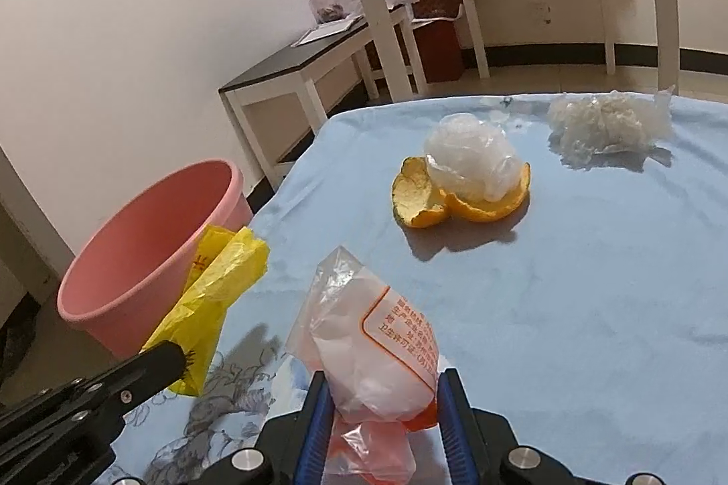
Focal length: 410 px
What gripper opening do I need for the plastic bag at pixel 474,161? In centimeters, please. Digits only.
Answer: 6.4
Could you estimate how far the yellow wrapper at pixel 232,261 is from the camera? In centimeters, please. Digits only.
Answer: 19.6
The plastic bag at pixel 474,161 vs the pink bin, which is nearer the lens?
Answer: plastic bag
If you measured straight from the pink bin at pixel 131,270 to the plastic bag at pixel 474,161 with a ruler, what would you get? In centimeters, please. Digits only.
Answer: 39.7
